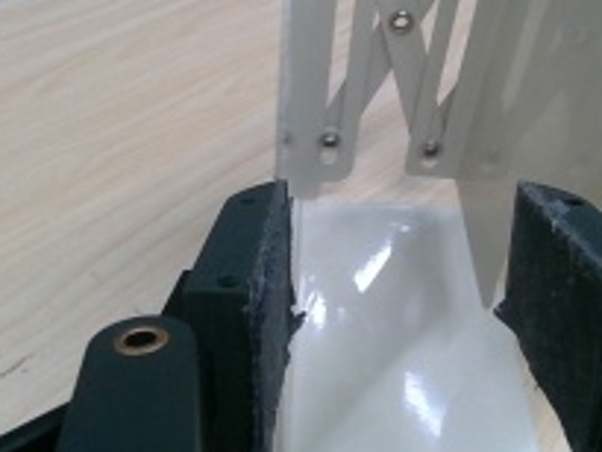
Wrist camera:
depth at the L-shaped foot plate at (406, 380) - 23.4 centimetres
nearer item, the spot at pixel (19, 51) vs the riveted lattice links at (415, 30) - The riveted lattice links at (415, 30)
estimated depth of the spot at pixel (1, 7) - 41.3 centimetres
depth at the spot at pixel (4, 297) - 25.4 centimetres
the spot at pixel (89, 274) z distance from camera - 26.3 centimetres
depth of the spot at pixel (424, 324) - 25.2 centimetres
